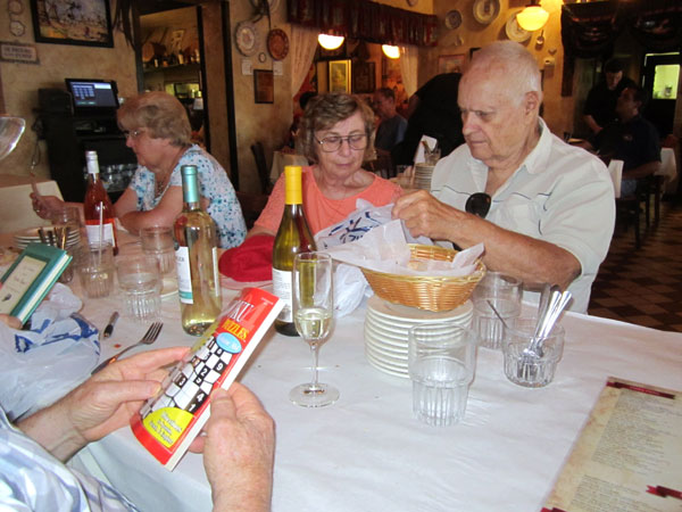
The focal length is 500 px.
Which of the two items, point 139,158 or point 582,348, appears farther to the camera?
point 139,158

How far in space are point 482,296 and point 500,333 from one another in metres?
0.12

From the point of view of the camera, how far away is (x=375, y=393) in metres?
1.01

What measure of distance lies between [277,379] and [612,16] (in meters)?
9.60

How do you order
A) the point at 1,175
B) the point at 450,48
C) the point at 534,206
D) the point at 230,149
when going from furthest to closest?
the point at 450,48 → the point at 230,149 → the point at 1,175 → the point at 534,206

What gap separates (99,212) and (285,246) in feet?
2.85

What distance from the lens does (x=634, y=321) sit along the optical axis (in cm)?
366

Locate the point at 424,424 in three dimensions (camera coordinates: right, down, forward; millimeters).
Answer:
(152, 306, 908)

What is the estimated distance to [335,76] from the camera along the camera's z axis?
1084 centimetres

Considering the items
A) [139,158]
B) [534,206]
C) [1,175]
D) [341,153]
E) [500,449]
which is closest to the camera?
[500,449]

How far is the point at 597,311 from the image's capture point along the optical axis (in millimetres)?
3871

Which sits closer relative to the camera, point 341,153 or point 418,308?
point 418,308

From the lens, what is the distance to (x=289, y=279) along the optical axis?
1234 millimetres

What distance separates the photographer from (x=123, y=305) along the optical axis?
4.95ft

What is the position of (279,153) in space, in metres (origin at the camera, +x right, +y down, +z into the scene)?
(-0.79, -1.32, 6.40)

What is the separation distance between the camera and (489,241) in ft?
4.71

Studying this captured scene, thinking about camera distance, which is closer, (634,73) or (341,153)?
(341,153)

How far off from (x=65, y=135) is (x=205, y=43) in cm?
278

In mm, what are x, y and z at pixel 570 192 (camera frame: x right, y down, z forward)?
(758, -209, 1656)

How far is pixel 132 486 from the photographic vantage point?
2.98 feet

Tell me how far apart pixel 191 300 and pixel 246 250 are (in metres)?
0.47

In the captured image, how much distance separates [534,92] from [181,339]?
139cm

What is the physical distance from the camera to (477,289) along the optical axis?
1.29 m
